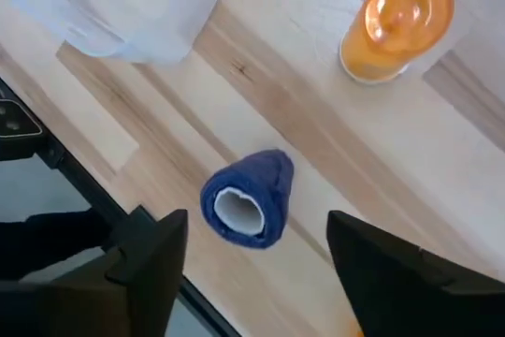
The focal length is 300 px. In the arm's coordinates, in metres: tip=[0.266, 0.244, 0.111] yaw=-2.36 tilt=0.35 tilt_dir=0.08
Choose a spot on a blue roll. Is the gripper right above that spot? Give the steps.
Blue roll: at (244, 195)
Where the gripper would land: (266, 209)
Gap right in the image ≈ -0.009 m
Gap up in the image ≈ 0.005 m
Image right, in the arm's axes = (cos(yaw), sin(yaw)) = (cos(-2.36), sin(-2.36)) = (-0.710, -0.704)
Image up, in the arm's axes = (-sin(yaw), cos(yaw)) = (0.704, -0.710)
Move = gap right * image right + gap up * image up = -0.009 * (-0.710, -0.704) + 0.005 * (0.704, -0.710) = (0.010, 0.003) m
Goal = tip + move = (0.266, 0.244) + (0.010, 0.003) = (0.276, 0.247) m
Distance to move = sqrt(0.010^2 + 0.003^2) = 0.010 m
Lined up (within 0.02 m)? 0.010 < 0.02, so yes
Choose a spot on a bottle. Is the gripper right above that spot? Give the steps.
Bottle: at (398, 27)
Where the gripper would land: (266, 209)
Gap right in the image ≈ 0.053 m
Gap up in the image ≈ 0.077 m
Image right, in the arm's axes = (cos(yaw), sin(yaw)) = (cos(-2.36), sin(-2.36)) = (-0.710, -0.704)
Image up, in the arm's axes = (-sin(yaw), cos(yaw)) = (0.704, -0.710)
Move = gap right * image right + gap up * image up = 0.053 * (-0.710, -0.704) + 0.077 * (0.704, -0.710) = (0.017, -0.092) m
Goal = tip + move = (0.266, 0.244) + (0.017, -0.092) = (0.283, 0.152) m
Distance to move = sqrt(0.017^2 + (-0.092)^2) = 0.094 m
Lined up (within 0.02 m)? 0.094 >= 0.02, so no
